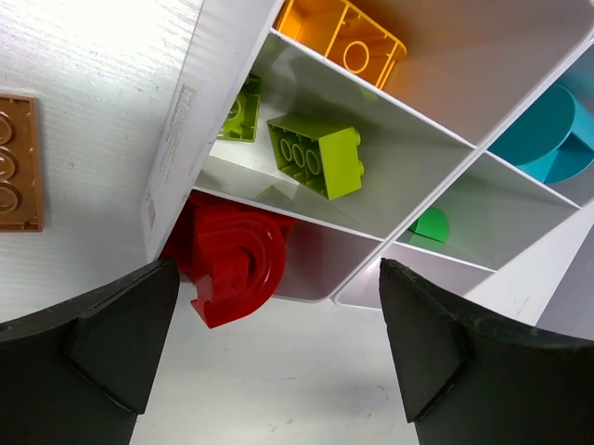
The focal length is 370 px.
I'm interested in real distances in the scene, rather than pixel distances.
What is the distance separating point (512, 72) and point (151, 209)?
0.158 metres

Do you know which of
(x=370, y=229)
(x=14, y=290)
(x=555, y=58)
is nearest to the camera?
(x=555, y=58)

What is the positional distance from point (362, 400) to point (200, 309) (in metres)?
0.275

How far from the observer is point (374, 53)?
0.163 meters

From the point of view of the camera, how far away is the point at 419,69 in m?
0.172

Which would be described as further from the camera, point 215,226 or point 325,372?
point 325,372

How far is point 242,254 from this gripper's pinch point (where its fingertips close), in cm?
1.5

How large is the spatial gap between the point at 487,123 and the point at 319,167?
0.071 m

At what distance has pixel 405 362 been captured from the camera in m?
0.115

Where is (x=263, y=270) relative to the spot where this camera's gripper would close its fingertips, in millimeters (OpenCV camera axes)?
(-6, 3, 11)

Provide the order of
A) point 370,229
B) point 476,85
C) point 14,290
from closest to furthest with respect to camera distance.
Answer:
1. point 476,85
2. point 370,229
3. point 14,290

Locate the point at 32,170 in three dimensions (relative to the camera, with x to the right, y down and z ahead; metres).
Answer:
(-0.123, -0.027, 0.171)

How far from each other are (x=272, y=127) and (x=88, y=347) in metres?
0.159

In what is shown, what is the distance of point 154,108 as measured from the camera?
0.190 m

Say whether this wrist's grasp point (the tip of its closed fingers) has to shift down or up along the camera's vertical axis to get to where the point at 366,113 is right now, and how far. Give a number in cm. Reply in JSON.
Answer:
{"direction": "up", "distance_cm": 6.3}

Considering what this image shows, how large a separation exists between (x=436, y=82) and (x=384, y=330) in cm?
24.2

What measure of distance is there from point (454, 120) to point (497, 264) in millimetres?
110

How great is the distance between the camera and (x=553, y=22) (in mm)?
119

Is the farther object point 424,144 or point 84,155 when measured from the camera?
point 84,155

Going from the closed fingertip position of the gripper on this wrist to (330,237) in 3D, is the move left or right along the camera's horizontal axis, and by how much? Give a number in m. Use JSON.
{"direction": "right", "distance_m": 0.028}

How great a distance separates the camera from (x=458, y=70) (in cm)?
15.3

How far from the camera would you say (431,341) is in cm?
9.4

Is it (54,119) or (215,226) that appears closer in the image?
(215,226)

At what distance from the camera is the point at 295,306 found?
11.14 inches

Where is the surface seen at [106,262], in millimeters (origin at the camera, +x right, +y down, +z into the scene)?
(-106, 21, 209)

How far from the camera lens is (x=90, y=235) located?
0.200 meters

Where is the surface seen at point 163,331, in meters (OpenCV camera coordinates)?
(-0.047, 0.039, 0.134)
